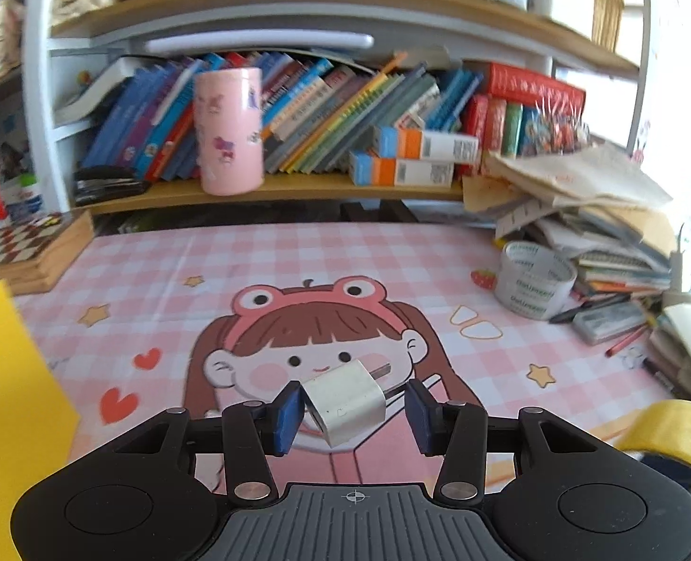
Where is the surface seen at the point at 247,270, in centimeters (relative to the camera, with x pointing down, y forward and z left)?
(-1.1, 34.9, 9.9)

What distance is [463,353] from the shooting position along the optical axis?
0.856 feet

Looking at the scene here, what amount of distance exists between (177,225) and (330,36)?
33.9cm

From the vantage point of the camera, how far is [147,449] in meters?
0.073

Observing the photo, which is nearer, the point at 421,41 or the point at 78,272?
the point at 78,272

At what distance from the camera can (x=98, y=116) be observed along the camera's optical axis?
1.349 ft

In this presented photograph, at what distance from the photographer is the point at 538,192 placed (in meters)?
0.333

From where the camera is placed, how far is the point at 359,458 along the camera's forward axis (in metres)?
0.184

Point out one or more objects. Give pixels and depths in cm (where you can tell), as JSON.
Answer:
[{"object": "pink cartoon mat", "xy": [308, 260], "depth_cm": 36.9}, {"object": "chessboard box", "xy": [30, 249]}, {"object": "yellow sheet", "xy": [5, 401]}, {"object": "white tape roll", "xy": [532, 278], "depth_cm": 28.5}, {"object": "white charger plug", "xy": [347, 399], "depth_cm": 12.6}, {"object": "pink canister", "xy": [229, 130], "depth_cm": 38.0}]

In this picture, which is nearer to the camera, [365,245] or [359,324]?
[359,324]

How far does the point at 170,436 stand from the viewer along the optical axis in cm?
7.4

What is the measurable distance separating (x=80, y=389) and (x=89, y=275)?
0.181 metres

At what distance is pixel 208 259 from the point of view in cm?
36.4

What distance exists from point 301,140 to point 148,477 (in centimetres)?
48.4

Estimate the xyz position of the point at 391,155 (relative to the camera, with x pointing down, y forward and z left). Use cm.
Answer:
(-16.7, 44.8, -6.0)

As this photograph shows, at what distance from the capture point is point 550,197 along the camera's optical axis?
0.313 metres

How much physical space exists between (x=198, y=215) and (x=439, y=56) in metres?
0.452

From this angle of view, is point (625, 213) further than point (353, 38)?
No
